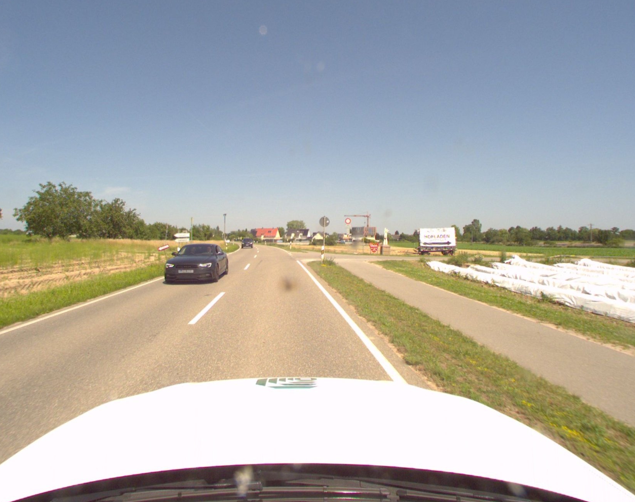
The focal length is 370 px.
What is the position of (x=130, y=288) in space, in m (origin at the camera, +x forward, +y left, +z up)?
(11.33, 5.96, -1.17)

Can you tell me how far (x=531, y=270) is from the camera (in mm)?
22245

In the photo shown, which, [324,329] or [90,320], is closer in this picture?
[324,329]

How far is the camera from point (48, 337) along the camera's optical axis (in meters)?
5.66

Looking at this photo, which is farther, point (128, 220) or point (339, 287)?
point (128, 220)

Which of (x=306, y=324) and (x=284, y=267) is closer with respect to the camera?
(x=306, y=324)

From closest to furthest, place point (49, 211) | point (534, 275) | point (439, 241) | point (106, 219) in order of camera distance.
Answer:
point (534, 275) → point (439, 241) → point (49, 211) → point (106, 219)

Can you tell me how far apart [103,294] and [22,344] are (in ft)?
17.5

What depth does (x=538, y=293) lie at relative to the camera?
44.8 feet

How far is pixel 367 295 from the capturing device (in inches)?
412

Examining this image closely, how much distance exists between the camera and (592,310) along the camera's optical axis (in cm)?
1176

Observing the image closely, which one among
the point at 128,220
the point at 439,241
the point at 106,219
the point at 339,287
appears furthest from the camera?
the point at 128,220

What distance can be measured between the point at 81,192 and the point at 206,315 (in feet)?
177

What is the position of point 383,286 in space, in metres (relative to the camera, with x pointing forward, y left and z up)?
(13.67, -2.26, -1.23)

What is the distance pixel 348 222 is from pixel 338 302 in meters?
30.0

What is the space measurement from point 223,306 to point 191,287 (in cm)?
369

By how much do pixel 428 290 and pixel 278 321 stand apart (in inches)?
302

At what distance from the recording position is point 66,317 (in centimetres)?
703

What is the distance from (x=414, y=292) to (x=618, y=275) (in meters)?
12.7

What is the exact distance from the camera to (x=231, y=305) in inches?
336

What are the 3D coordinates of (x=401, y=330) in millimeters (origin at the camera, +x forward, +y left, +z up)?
(6231, -1312, -1248)

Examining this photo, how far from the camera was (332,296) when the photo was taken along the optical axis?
968cm

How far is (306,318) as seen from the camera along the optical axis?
23.4 feet
